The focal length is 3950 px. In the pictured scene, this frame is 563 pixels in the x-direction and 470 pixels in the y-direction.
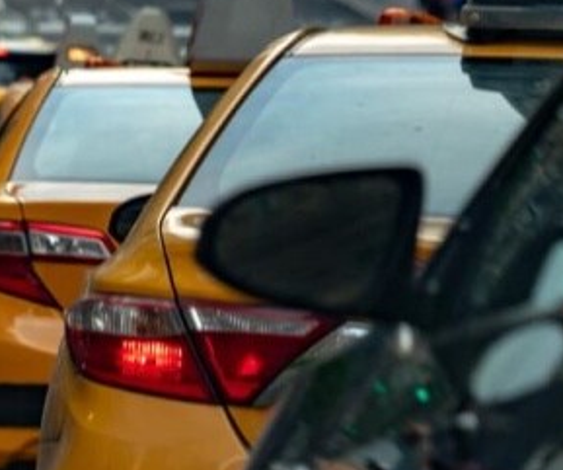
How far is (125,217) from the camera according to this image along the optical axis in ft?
31.6

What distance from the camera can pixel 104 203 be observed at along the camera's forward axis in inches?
423

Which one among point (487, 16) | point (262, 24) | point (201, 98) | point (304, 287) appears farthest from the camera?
point (262, 24)

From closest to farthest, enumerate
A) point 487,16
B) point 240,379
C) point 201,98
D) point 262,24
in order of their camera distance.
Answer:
point 240,379 → point 487,16 → point 201,98 → point 262,24

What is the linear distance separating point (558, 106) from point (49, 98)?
296 inches

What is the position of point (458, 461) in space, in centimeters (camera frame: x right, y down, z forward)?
(18, 24, 412)

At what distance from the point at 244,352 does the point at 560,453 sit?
3.38m

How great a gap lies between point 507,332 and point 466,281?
1.51 ft

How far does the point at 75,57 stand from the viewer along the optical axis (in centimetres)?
2261

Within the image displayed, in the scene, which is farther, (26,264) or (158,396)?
(26,264)

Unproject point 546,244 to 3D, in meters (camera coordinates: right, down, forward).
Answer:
(0.28, 0.01, 4.22)

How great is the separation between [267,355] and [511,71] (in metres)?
1.18

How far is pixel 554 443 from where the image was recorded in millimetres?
3719

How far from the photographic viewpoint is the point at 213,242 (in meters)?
4.67

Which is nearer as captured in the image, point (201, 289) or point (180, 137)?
point (201, 289)

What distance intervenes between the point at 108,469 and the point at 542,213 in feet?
9.57

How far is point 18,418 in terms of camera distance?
11.0 meters

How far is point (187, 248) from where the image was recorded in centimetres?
724

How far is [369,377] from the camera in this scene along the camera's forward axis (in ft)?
15.5

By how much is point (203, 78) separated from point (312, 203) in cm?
626

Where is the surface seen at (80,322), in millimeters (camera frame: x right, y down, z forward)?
(-379, 166, 7465)

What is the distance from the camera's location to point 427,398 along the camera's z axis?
4.35m

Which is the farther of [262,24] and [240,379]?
[262,24]
